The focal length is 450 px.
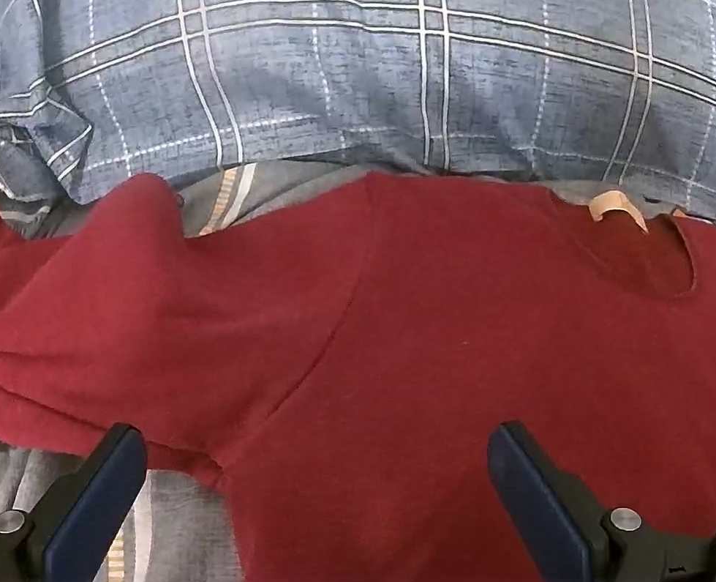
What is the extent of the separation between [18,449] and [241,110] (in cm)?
23.0

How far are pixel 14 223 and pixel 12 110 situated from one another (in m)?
0.081

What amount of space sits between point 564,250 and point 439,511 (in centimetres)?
14.8

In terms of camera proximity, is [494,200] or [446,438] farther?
[494,200]

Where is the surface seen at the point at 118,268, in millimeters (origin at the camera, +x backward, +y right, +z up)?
(-153, -89, 9)

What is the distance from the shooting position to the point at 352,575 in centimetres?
10.7

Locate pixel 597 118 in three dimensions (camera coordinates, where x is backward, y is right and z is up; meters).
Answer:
(-0.267, 0.167, 0.117)

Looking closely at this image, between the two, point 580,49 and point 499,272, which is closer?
point 499,272

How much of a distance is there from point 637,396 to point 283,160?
9.29 inches

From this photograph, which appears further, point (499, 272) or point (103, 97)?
point (103, 97)

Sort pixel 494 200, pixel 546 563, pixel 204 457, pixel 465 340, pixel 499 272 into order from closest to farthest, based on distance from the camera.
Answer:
pixel 546 563
pixel 204 457
pixel 465 340
pixel 499 272
pixel 494 200

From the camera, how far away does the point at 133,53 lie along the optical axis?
0.238 metres

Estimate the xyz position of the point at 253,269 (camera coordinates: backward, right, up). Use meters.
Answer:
(-0.197, -0.046, 0.009)

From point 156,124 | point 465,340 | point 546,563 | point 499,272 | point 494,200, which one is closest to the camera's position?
point 546,563

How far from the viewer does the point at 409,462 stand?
13.3cm

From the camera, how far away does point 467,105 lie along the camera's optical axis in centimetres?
26.6

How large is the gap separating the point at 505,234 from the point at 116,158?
0.259 m

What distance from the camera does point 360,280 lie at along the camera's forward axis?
191 mm

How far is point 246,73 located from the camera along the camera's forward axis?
9.70 inches

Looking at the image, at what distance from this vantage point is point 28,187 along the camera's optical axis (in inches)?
9.58

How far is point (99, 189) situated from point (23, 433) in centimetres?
21.2

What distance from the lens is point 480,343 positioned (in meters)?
0.170

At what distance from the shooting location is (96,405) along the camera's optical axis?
0.126 m
